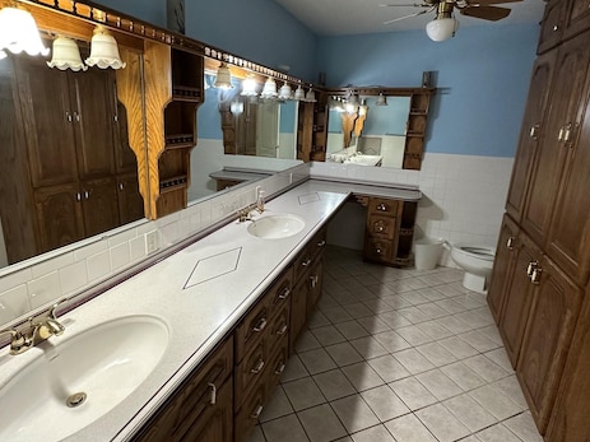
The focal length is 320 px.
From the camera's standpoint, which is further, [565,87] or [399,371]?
[399,371]

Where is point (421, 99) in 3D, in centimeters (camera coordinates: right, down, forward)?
(125, -124, 325)

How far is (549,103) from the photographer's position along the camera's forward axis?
2.00m

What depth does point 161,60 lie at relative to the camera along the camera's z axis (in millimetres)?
1242

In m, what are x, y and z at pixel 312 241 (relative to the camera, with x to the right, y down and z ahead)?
(0.10, 0.12, 2.08)

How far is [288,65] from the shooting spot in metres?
2.87

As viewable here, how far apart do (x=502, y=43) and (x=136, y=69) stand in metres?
3.25

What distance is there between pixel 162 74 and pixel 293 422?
1.83 m

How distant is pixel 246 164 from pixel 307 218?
0.66 meters

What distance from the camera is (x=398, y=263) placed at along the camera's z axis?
354cm

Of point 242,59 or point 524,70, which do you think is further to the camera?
point 524,70

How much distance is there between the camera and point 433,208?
11.7ft

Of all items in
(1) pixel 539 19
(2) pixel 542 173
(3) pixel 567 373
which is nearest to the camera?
(3) pixel 567 373

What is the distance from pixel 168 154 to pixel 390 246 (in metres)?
2.59

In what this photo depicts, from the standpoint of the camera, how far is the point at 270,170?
113 inches

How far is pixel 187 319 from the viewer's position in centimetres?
115

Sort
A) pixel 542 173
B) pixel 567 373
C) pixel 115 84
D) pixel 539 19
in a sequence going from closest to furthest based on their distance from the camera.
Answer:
pixel 115 84 → pixel 567 373 → pixel 542 173 → pixel 539 19

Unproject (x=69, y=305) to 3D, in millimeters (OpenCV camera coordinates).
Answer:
(-828, 302, 1129)

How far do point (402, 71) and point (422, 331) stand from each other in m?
2.48

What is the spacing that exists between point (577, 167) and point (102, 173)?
7.06 feet

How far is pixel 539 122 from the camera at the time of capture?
2.13 meters

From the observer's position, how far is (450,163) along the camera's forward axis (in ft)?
11.2
